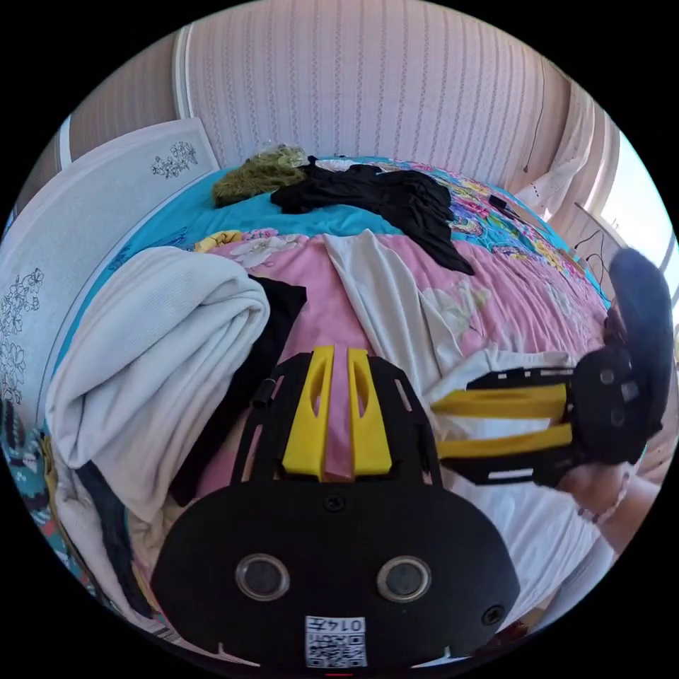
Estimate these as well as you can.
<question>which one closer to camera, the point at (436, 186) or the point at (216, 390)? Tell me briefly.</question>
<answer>Closer: the point at (216, 390)</answer>
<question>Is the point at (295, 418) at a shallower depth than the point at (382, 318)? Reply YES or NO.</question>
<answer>YES.</answer>
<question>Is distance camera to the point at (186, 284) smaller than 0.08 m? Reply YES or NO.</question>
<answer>NO.</answer>
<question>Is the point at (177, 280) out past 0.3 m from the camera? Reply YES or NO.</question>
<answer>NO.</answer>
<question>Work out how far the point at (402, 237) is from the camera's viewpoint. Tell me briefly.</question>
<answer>Approximately 0.446 m.</answer>
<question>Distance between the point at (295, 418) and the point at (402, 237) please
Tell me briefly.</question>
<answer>About 0.506 m.</answer>
